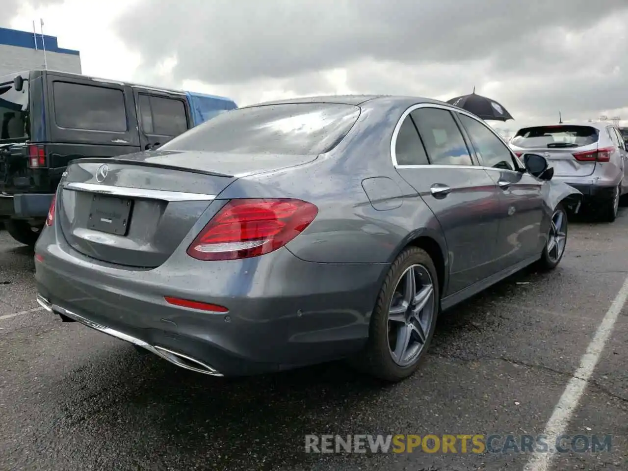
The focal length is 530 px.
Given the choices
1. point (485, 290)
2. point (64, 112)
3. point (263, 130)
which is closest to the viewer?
point (263, 130)

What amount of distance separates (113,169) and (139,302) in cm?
70

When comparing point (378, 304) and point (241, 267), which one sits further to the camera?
point (378, 304)

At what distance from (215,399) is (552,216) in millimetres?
3512

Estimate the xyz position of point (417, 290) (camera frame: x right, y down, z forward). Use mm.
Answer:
(560, 299, 2863)

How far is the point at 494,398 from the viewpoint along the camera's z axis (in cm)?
261

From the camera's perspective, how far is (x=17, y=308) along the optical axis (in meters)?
4.09

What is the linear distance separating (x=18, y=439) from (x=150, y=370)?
766 millimetres

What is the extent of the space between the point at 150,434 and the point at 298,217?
116cm

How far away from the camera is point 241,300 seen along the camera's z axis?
2008 millimetres

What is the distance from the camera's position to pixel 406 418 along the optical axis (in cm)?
244

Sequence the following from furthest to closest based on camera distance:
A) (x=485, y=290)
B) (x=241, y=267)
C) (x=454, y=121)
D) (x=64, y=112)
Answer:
(x=64, y=112), (x=485, y=290), (x=454, y=121), (x=241, y=267)

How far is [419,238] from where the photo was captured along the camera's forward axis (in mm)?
2727

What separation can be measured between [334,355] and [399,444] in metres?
0.46

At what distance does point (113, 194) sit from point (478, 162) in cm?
237

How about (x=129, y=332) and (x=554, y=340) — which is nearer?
(x=129, y=332)

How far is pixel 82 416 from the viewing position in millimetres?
2459

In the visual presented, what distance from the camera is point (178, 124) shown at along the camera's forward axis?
7125mm

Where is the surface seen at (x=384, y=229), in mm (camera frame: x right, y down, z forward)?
(328, -26, 2457)

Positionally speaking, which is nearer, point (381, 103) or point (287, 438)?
point (287, 438)

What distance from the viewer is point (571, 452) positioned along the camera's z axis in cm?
218

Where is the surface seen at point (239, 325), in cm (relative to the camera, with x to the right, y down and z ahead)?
(-29, 34, 202)

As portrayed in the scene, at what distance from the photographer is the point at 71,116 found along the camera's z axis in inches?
218
